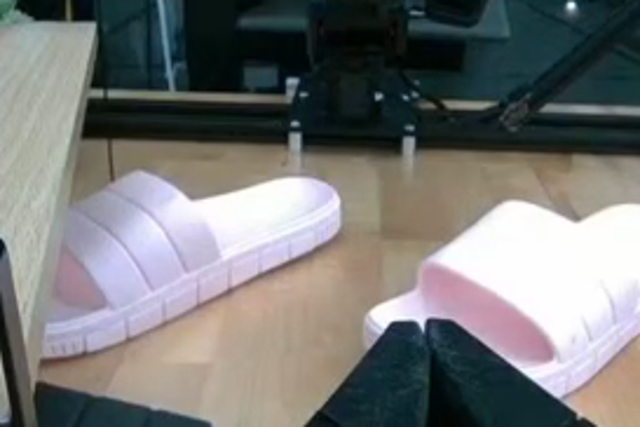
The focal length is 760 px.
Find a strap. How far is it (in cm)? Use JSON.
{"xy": [141, 188], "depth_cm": 44.5}
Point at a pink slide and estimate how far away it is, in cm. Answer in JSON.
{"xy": [559, 285], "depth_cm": 38.1}
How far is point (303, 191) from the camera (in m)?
0.534
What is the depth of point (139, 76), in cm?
108.5
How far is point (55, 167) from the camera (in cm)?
24.8
